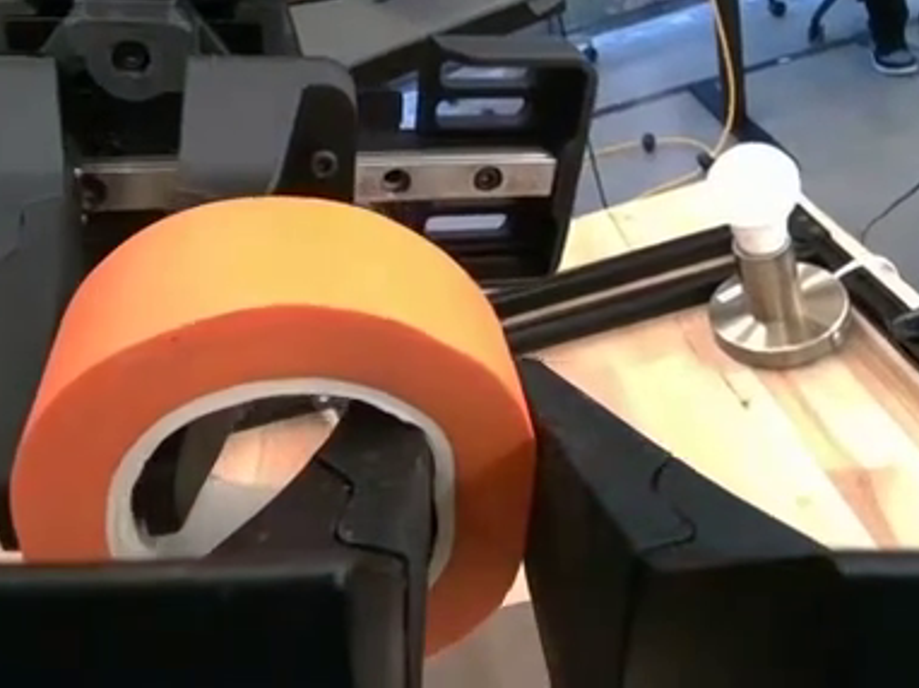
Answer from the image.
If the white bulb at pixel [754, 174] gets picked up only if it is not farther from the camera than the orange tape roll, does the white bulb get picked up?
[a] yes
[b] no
b

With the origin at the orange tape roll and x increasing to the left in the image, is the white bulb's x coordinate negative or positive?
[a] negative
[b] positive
a

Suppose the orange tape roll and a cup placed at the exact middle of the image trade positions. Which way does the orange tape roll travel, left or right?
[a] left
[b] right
b

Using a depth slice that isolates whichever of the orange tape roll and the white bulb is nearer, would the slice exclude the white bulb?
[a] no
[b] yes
b

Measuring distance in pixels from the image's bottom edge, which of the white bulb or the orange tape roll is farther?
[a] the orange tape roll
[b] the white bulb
b

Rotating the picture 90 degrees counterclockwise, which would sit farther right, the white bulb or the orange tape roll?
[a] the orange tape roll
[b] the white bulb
a

